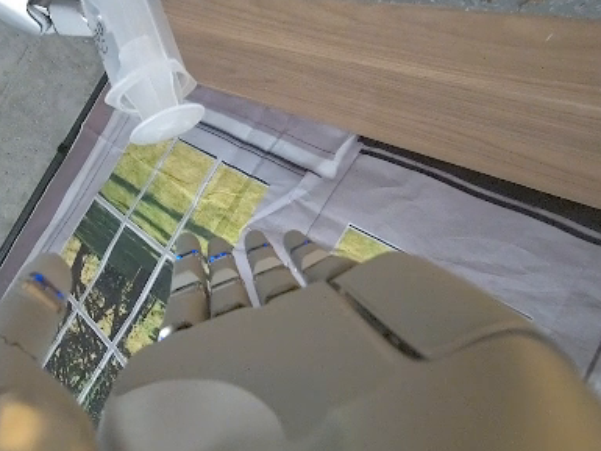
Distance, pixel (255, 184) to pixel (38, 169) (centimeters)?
It comes to 63.5 centimeters.
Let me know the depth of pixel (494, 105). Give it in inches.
Looks like 16.4 inches.
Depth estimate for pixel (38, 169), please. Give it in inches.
Close to 31.3 inches.
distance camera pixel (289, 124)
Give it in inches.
25.5 inches from the camera.
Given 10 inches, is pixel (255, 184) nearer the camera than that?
No.
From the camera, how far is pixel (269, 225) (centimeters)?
About 58.3 centimeters.
